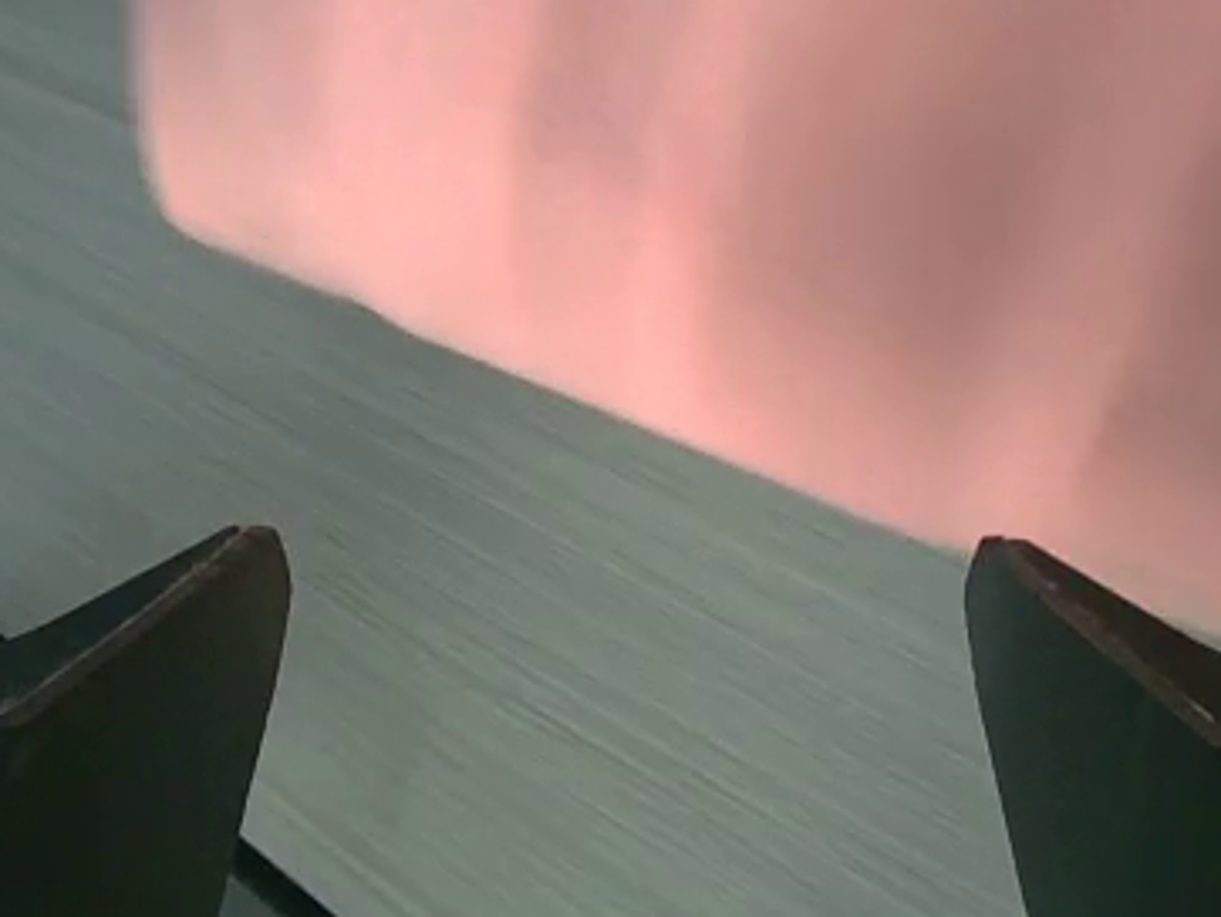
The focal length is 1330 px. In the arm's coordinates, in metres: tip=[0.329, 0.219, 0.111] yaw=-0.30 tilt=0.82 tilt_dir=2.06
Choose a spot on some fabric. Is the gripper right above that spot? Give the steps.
Fabric: at (1067, 72)
Spot straight below the gripper: (976, 356)
Error right in the picture ~ 0.011 m
Error up in the picture ~ 0.047 m
Picture right, in the arm's axes = (cos(yaw), sin(yaw)) = (cos(-0.30), sin(-0.30)) = (0.955, -0.296)
Picture up, in the arm's axes = (-sin(yaw), cos(yaw)) = (0.296, 0.955)
Move = error right * picture right + error up * picture up = 0.011 * (0.955, -0.296) + 0.047 * (0.296, 0.955) = (0.024, 0.042) m
New position = tip + move = (0.329, 0.219) + (0.024, 0.042) = (0.353, 0.261) m
Distance to move = sqrt(0.024**2 + 0.042**2) = 0.048 m
Lined up (within 0.02 m)? 0.048 >= 0.02, so no
